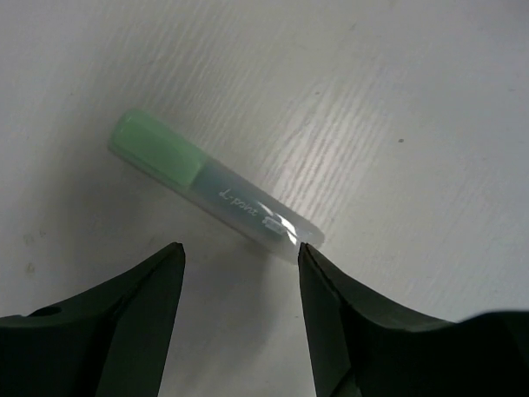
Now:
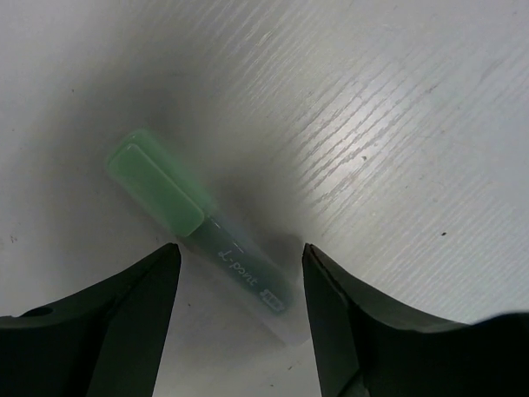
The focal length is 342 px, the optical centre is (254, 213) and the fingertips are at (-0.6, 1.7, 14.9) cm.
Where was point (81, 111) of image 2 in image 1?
[83, 108]
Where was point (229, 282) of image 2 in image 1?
[232, 218]
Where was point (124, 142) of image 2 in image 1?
[123, 119]
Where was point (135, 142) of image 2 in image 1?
[132, 115]
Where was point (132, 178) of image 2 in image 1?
[135, 145]
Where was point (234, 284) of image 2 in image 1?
[236, 218]
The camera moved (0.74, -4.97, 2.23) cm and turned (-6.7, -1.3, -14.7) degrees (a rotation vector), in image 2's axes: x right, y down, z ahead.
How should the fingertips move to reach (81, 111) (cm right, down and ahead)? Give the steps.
Match in image 1: (83, 108)
Lens distortion: small
Corrected for the turn = (83, 108) rotated by (6.7, 1.3, 14.7) degrees = (123, 23)
Parallax in y = 23 - 111 = -88 px
Pixels from centre = 23 - 213 = -190 px
Depth = (focal length * move down - pixels from centre * move ahead) / parallax = (342 * (-4.97) - (-190) * 2.23) / (-88) = (-1699.74 - (-423.7)) / (-88) = -1276.04 / (-88) = 14.5 cm
Right of the camera ~ -7.5 cm
Down from the camera ~ -4.4 cm
From the fingertips = (right, down, depth) - fingertips = (-7.5, -4.4, 14.5) - (-0.6, 1.7, 14.9) = (-6.9, -6.1, -0.4) cm
Between the fingers? no
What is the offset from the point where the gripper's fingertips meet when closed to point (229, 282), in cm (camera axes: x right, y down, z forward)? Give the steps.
Match in image 1: (232, 218)
Lens distortion: small
Corrected for the turn = (232, 218) rotated by (6.7, 1.3, 14.7) degrees = (244, 174)
Parallax in y = 174 - 282 = -108 px
Pixels from centre = 174 - 213 = -39 px
Depth = (focal length * move down - pixels from centre * move ahead) / parallax = (342 * (-4.97) - (-39) * 2.23) / (-108) = (-1699.74 - (-86.97)) / (-108) = -1612.77 / (-108) = 14.9 cm
Right of the camera = (x - centre x) * depth / focal length = (229 - 254) * 14.9 / 342 = -1.1 cm
Down from the camera = (y - centre y) * depth / focal length = (282 - 213) * 14.9 / 342 = 3.0 cm
From the fingertips = (right, down, depth) - fingertips = (-1.1, 3.0, 14.9) - (-0.6, 1.7, 14.9) = (-0.5, 1.3, 0.0) cm
Between the fingers? yes
